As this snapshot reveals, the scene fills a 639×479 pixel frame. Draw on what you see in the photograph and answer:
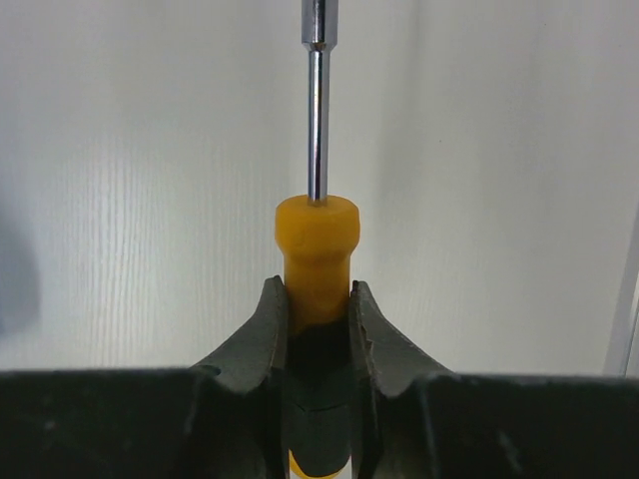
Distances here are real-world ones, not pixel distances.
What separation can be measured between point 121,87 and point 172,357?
0.196m

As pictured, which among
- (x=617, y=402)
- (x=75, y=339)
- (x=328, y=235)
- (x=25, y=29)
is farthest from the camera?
(x=75, y=339)

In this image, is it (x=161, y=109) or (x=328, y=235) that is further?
(x=161, y=109)

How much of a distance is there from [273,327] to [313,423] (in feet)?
0.141

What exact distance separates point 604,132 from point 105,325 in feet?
1.339

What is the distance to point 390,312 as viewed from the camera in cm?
34.2

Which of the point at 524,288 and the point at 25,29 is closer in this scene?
the point at 25,29

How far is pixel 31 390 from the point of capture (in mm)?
34

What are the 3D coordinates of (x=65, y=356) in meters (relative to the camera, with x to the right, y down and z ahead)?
(-0.187, 0.087, 0.319)

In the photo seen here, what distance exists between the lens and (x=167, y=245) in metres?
0.311

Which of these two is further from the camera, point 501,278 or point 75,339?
point 501,278

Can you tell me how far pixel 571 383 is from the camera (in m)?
0.033

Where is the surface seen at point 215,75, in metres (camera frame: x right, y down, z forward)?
(-0.070, -0.110, 0.290)

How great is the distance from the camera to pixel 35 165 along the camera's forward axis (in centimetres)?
28.9

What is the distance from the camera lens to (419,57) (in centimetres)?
30.2

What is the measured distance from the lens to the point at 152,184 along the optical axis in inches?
11.82

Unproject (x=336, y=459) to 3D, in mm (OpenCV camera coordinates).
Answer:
(5, 67, 130)

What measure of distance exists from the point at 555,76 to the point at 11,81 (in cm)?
37.5

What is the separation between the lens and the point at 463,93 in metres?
0.311

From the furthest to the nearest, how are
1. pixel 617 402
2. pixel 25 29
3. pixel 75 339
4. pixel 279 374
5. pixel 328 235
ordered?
pixel 75 339 → pixel 25 29 → pixel 328 235 → pixel 279 374 → pixel 617 402

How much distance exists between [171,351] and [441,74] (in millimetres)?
286

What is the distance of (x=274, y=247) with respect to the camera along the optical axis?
0.320 m

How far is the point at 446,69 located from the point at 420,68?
0.019 metres
